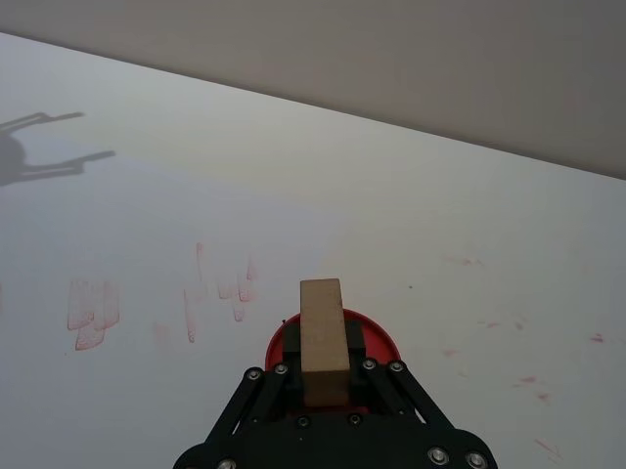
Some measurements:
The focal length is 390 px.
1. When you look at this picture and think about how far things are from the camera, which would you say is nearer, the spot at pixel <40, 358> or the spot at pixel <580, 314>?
Looks like the spot at pixel <40, 358>.
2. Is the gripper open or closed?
Closed around a block
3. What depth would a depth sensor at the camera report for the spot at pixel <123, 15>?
453 millimetres from the camera.
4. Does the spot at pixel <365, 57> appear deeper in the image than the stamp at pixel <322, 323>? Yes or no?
yes
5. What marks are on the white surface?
Faint red smudges and streaks
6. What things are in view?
Black gripper, tan wooden block, red round object, white table, wall
